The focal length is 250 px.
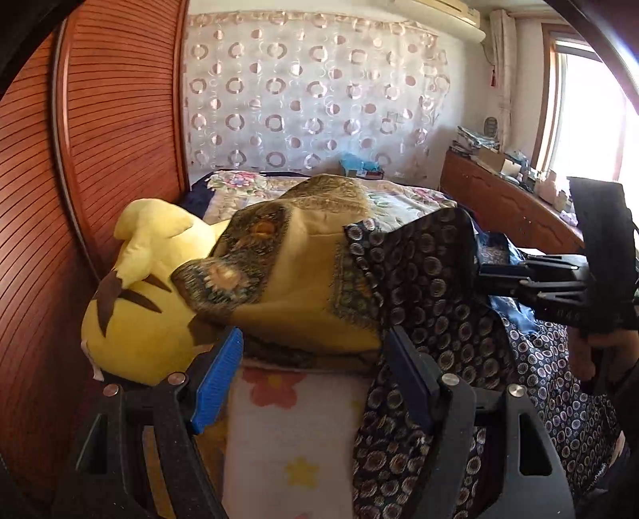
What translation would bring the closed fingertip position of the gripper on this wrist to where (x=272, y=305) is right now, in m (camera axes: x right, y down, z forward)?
(-0.030, -0.009, 0.049)

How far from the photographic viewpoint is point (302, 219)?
11.18 inches

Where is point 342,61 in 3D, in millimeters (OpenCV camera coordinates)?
(216, -1564, 1364)

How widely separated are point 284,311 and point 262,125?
1.897 meters

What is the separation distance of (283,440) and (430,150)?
2328 millimetres

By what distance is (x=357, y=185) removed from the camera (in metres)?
0.371

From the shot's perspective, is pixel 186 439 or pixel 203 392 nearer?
pixel 186 439

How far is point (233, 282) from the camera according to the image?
0.201 metres

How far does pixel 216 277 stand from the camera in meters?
0.190

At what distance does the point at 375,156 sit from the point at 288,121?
76.4 cm

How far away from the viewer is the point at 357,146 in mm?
1820

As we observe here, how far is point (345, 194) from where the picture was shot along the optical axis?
34.2cm

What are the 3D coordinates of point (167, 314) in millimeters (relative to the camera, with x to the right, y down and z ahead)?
(-244, 74, 358)

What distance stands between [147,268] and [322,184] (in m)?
0.317

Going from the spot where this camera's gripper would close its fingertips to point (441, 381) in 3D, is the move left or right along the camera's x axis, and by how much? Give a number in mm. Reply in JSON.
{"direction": "right", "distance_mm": 44}

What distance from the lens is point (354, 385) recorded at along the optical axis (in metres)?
0.188

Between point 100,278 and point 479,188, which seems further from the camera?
point 479,188

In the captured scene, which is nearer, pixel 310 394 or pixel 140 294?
pixel 310 394

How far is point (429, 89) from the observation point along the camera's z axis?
1483 millimetres

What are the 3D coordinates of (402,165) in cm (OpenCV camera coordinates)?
(76.7, -90.0, 191.9)

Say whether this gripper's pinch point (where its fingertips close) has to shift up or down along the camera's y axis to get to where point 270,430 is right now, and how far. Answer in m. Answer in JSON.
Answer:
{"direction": "down", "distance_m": 0.087}

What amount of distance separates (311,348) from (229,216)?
0.735m

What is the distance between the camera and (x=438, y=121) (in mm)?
1668

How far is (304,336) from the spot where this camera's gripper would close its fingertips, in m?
0.045

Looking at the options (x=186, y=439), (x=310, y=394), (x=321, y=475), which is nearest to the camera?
(x=186, y=439)

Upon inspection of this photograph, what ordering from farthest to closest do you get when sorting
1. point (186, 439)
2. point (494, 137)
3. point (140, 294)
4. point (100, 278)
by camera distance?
1. point (494, 137)
2. point (100, 278)
3. point (140, 294)
4. point (186, 439)

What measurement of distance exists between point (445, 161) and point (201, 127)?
216.1 centimetres
